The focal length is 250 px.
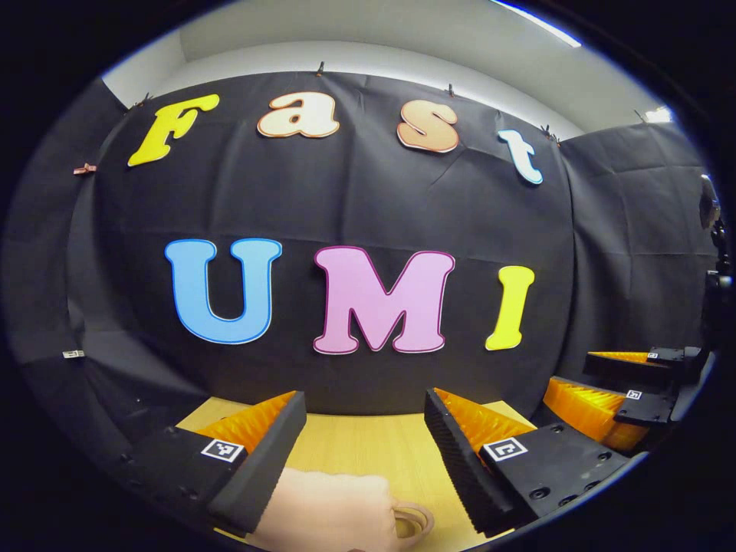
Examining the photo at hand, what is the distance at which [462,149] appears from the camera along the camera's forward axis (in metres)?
0.555

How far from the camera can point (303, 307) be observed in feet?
1.743

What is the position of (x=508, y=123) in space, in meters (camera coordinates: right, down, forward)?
(0.484, -0.597, 0.581)

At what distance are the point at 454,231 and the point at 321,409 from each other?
0.634 m

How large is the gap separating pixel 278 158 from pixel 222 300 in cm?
41.2

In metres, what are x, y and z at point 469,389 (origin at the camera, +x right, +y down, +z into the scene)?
(0.297, 0.373, 0.597)

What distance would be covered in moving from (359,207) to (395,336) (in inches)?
13.77

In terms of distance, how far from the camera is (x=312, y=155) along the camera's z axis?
50.8 centimetres

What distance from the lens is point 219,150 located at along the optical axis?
0.494m

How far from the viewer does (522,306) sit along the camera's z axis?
1.886 ft

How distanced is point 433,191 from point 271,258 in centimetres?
42.4

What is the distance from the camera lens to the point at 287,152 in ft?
1.655

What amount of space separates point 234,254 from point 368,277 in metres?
0.318

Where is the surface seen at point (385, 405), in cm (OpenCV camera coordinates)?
(4.9, 40.7, 58.9)

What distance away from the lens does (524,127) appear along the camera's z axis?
1.912 ft

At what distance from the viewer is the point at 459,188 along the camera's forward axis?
22.16 inches

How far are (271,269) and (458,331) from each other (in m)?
0.486

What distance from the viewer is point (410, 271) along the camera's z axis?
0.548 m
